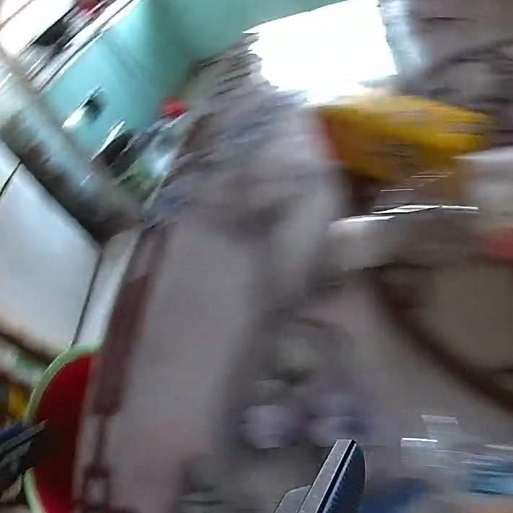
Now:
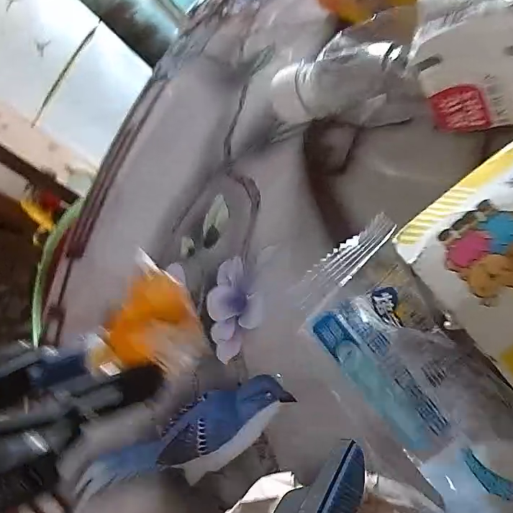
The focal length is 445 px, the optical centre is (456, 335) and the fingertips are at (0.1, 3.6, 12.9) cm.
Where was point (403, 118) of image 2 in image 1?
[458, 256]
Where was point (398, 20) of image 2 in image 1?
[443, 178]
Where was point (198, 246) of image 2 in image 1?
[285, 386]
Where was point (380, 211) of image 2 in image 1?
[469, 331]
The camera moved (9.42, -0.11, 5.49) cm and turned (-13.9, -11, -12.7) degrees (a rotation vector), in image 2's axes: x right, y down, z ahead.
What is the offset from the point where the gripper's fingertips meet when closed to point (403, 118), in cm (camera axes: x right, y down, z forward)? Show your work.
Same point in image 1: (458, 256)
Lens distortion: significant, but it mostly cancels in the depth
Corrected for the turn = (458, 256) rotated by (13.9, 11, 12.7) degrees = (580, 147)
Shift in x = 580 - 403 = 177 px
Pixels from centre = 580 - 456 = 124 px
Depth = (focal length × move right - pixels from centre × move ahead) / shift = (445 × 9.42 - 124 × 5.49) / 177 = (4191.9 - 680.76) / 177 = 3511.14 / 177 = 19.8 cm
Right of the camera ≈ -2.6 cm
Down from the camera ≈ -10.6 cm
Offset = (right, down, depth) - fingertips = (-2.6, -10.6, 19.8) - (0.1, 3.6, 12.9) = (-2.7, -14.2, 6.9) cm
Between the fingers? no
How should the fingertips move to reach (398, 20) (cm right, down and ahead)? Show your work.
Same point in image 1: (443, 178)
Lens distortion: too large to triangulate
Depth by eye ≈ 15.7 cm
Right of the camera ≈ -2.6 cm
Down from the camera ≈ -13.7 cm
Offset = (right, down, depth) - fingertips = (-2.6, -13.7, 15.7) - (0.1, 3.6, 12.9) = (-2.7, -17.3, 2.8) cm
Between the fingers? no
